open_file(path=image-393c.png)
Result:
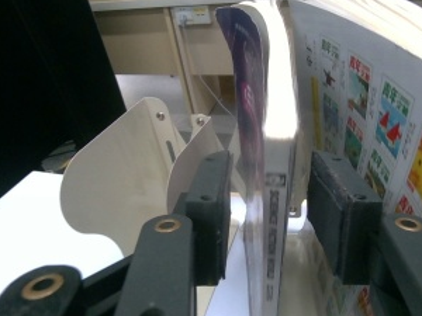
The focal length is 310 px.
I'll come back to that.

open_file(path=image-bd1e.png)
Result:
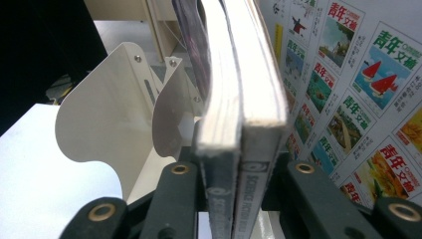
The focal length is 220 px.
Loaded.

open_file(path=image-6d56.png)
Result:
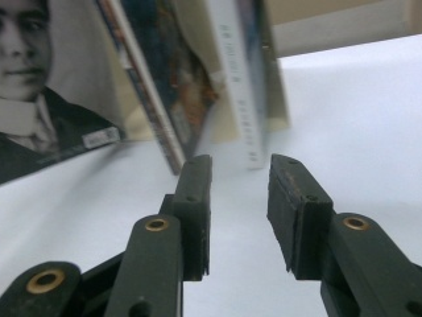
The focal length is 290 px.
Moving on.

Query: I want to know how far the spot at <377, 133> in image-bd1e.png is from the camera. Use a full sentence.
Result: The distance from the camera to the spot at <377, 133> in image-bd1e.png is 4 in.
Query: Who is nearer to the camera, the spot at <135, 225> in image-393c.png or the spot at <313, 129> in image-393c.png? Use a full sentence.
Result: Comparing the spot at <135, 225> in image-393c.png with the spot at <313, 129> in image-393c.png, the nearer to the camera is the spot at <313, 129> in image-393c.png.
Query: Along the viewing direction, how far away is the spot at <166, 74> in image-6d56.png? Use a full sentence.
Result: Seen from the camera, the spot at <166, 74> in image-6d56.png lies at a depth of 10 in.
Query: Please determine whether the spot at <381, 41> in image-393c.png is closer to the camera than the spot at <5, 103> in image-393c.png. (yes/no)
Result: Yes
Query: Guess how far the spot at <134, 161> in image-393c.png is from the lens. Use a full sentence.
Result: The spot at <134, 161> in image-393c.png sits 13 in from the camera.
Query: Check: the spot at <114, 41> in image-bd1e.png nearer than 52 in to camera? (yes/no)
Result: No
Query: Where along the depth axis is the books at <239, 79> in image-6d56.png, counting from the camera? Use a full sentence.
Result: Along the camera's viewing axis, the books at <239, 79> in image-6d56.png is 8 in out.
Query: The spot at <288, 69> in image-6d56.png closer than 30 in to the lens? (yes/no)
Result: Yes
